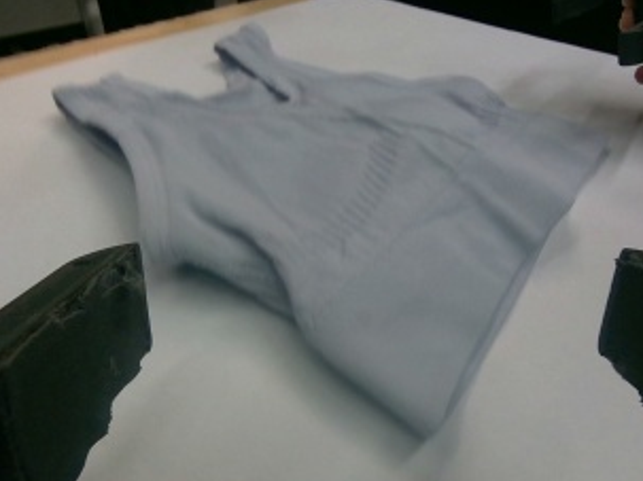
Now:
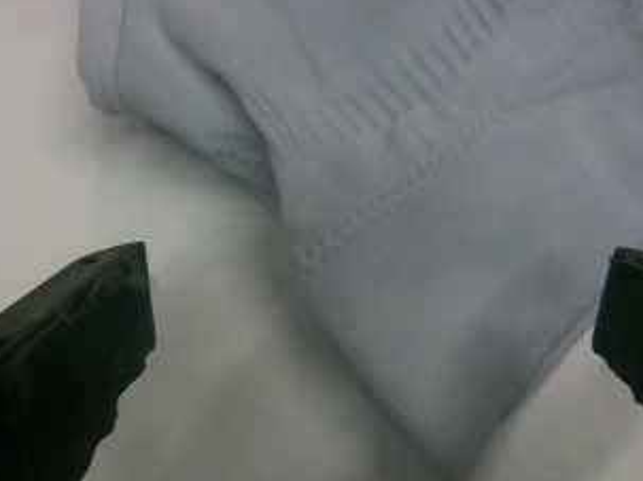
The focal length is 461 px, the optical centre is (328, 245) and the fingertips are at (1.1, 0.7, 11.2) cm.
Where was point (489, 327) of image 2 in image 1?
[428, 349]
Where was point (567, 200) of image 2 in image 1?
[452, 273]
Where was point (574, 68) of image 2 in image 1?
[434, 206]
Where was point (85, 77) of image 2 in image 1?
[148, 243]
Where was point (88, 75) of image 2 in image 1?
[150, 241]
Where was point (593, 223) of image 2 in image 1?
[471, 285]
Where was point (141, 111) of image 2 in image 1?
[187, 258]
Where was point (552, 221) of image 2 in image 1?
[447, 285]
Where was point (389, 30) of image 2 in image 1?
[328, 198]
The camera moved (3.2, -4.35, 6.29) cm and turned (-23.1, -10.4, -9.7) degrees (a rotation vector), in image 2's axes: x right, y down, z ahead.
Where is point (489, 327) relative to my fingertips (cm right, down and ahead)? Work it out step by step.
In image 1: (428, 349)
Lens distortion: small
Corrected for the turn = (428, 349) rotated by (23.1, 10.4, 9.7) degrees = (514, 185)
Disparity in y = 185 - 327 = -142 px
Pixels from centre = 185 - 245 = -60 px
Depth = (focal length * move down - pixels from centre * move ahead) / disparity = (461 * (-4.35) - (-60) * 6.29) / (-142) = (-2005.35 - (-377.4)) / (-142) = -1627.95 / (-142) = 11.5 cm
Right of the camera = (x - centre x) * depth / focal length = (489 - 328) * 11.5 / 461 = 4.0 cm
Down from the camera = (y - centre y) * depth / focal length = (327 - 245) * 11.5 / 461 = 2.0 cm
Offset = (right, down, depth) - fingertips = (4.0, 2.0, 11.5) - (1.1, 0.7, 11.2) = (2.9, 1.3, 0.3) cm
Between the fingers? maybe
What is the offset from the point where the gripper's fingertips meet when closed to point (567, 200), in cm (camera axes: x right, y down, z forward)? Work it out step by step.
In image 1: (452, 273)
Lens distortion: small
Corrected for the turn = (452, 273) rotated by (23.1, 10.4, 9.7) degrees = (567, 108)
Disparity in y = 108 - 200 = -92 px
Pixels from centre = 108 - 245 = -137 px
Depth = (focal length * move down - pixels from centre * move ahead) / disparity = (461 * (-4.35) - (-137) * 6.29) / (-92) = (-2005.35 - (-861.73)) / (-92) = -1143.62 / (-92) = 12.4 cm
Right of the camera = (x - centre x) * depth / focal length = (567 - 328) * 12.4 / 461 = 6.4 cm
Down from the camera = (y - centre y) * depth / focal length = (200 - 245) * 12.4 / 461 = -1.2 cm
Offset = (right, down, depth) - fingertips = (6.4, -1.2, 12.4) - (1.1, 0.7, 11.2) = (5.3, -1.9, 1.2) cm
Between the fingers? no
